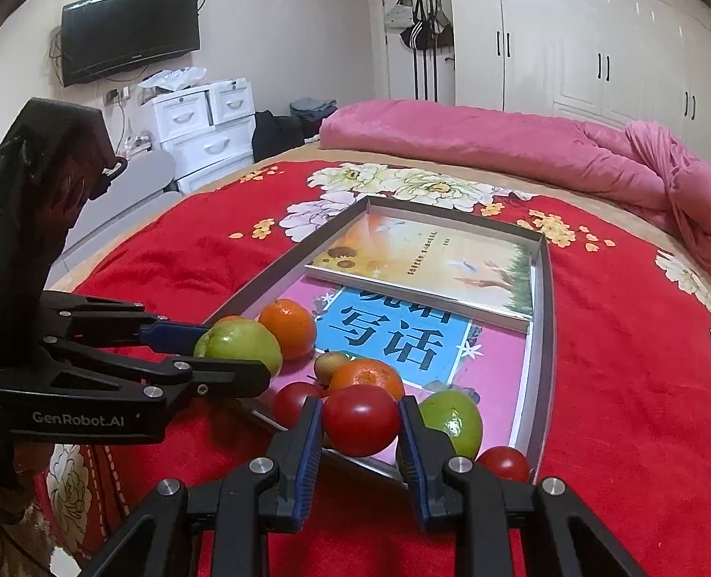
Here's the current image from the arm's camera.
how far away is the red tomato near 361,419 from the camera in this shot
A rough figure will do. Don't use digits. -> Ten centimetres.
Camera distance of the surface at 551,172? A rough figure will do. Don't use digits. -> Fifty-five centimetres.
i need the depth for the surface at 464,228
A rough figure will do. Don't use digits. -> Thirty-four centimetres.
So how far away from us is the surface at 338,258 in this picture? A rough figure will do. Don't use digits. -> Thirty centimetres.
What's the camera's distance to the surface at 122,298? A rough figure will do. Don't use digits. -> Twenty-nine centimetres.
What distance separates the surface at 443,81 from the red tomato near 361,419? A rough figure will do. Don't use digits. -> Three hundred forty-two centimetres.
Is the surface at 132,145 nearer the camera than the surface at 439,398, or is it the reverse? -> The surface at 439,398.
